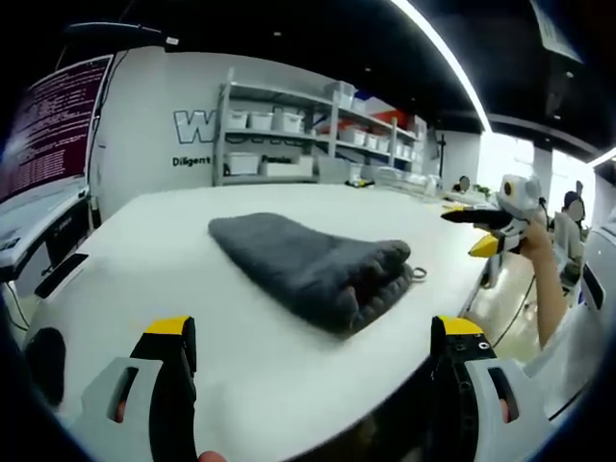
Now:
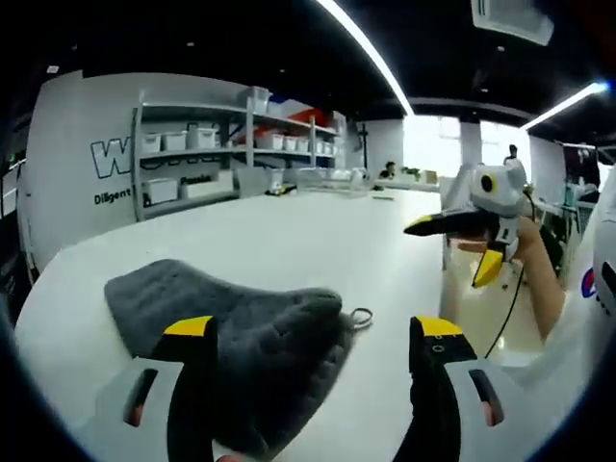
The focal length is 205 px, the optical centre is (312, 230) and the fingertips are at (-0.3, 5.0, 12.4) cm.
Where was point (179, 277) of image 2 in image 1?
[288, 224]
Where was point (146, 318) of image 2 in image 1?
[261, 245]
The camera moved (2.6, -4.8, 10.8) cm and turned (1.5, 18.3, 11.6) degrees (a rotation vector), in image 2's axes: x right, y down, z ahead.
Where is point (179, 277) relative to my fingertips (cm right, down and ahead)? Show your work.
Match in image 1: (288, 224)
Lens distortion: too large to triangulate
Estimated depth ~ 25.0 cm
Right of the camera ~ -19.6 cm
Down from the camera ~ 7.0 cm
From the fingertips = (right, down, depth) - fingertips = (-19.6, 7.0, 25.0) - (-0.3, 5.0, 12.4) = (-19.3, 2.0, 12.6) cm
Between the fingers? no
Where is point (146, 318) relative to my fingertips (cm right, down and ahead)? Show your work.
Match in image 1: (261, 245)
Lens distortion: too large to triangulate
Estimated depth ~ 15.9 cm
Right of the camera ~ -18.8 cm
Down from the camera ~ 10.0 cm
From the fingertips = (right, down, depth) - fingertips = (-18.8, 10.0, 15.9) - (-0.3, 5.0, 12.4) = (-18.5, 5.0, 3.5) cm
Between the fingers? no
